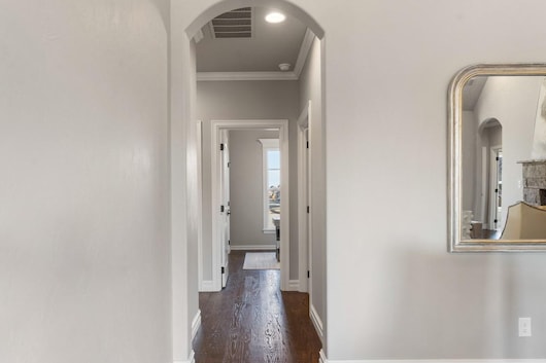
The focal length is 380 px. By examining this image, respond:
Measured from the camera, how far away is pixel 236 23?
3.08m

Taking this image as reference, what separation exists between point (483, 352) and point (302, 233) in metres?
2.20

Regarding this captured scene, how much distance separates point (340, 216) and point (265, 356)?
3.72ft

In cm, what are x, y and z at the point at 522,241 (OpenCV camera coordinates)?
(149, 36, 234)

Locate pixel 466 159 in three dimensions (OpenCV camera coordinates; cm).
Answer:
(114, -13, 233)

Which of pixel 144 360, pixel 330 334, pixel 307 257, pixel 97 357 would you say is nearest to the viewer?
pixel 97 357

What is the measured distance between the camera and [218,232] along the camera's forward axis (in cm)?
436

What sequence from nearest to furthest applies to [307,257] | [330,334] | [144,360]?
[144,360], [330,334], [307,257]

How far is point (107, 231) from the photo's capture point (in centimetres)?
131

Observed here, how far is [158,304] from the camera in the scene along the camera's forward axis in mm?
1962

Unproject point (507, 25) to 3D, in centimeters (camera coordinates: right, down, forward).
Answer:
(139, -93, 237)

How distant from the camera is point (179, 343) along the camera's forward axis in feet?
7.46

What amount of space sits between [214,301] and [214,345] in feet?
3.68

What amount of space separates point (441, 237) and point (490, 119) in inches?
30.0

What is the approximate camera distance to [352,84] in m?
2.33

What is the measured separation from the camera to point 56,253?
0.97m

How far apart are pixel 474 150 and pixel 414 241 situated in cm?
65

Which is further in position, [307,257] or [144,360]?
[307,257]

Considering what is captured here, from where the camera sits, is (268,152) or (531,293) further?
(268,152)

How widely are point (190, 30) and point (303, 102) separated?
1.87 m

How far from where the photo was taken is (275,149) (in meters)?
7.39

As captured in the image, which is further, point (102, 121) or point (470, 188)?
point (470, 188)

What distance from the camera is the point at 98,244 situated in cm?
124
